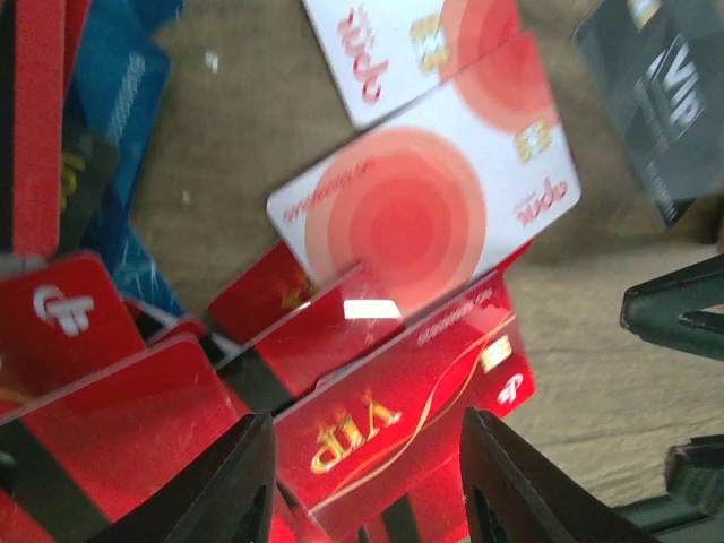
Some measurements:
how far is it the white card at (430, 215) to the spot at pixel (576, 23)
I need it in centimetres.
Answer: About 7.0 centimetres.
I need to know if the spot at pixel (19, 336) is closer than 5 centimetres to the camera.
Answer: no
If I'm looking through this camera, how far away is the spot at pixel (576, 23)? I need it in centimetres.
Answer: Close to 12.5 centimetres.
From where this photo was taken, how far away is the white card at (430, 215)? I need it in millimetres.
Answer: About 122 millimetres from the camera.
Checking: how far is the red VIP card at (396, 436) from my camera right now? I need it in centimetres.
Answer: Roughly 13.6 centimetres.
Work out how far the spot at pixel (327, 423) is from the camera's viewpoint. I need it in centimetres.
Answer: The spot at pixel (327, 423) sits about 12.4 centimetres away.
